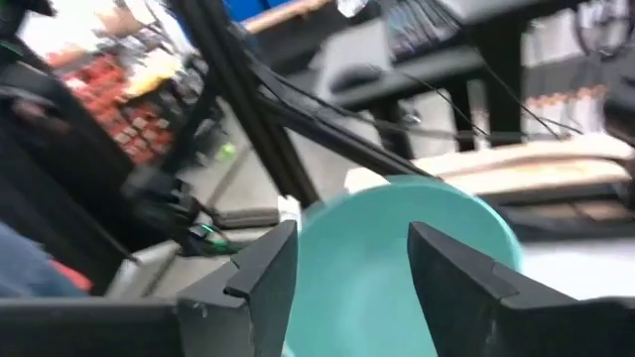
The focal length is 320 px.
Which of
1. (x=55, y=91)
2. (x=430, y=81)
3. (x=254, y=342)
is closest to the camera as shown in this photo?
(x=254, y=342)

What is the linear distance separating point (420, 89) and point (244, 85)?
438mm

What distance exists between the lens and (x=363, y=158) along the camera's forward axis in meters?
0.320

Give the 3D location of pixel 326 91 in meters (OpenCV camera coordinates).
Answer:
(0.014, -0.195, 0.708)

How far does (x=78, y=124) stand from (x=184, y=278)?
0.892 metres

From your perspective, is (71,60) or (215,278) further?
(71,60)

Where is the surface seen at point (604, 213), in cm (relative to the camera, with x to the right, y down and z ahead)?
(29.6, 3.5, 33.0)

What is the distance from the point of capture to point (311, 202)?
0.388 metres

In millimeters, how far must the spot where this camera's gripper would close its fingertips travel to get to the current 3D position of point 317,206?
285

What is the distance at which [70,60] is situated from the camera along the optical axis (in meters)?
2.119

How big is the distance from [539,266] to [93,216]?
1.988 metres

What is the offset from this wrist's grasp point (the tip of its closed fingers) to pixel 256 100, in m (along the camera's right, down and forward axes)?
(-0.073, -0.095, 0.200)

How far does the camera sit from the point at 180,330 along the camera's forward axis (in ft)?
0.114

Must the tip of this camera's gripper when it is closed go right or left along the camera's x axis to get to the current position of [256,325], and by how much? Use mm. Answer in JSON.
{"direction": "left", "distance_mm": 23}

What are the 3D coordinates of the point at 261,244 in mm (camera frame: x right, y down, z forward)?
(-15, 17, 83)

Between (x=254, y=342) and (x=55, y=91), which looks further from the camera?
(x=55, y=91)

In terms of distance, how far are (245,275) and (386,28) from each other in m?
0.934

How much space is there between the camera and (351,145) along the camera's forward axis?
1.039ft

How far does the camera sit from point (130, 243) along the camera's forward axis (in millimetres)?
1817

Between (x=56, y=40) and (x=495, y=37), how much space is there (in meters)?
2.627

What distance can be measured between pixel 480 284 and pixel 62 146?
184.9 centimetres

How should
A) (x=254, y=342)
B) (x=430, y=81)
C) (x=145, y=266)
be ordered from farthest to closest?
(x=145, y=266), (x=430, y=81), (x=254, y=342)

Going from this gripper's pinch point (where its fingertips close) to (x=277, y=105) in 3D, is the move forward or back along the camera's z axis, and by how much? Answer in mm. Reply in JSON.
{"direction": "forward", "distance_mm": 198}

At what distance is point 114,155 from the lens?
1.520 metres

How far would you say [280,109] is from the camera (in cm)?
30.8

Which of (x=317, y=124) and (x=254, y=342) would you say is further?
(x=317, y=124)

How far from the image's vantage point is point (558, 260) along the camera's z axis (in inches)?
12.67
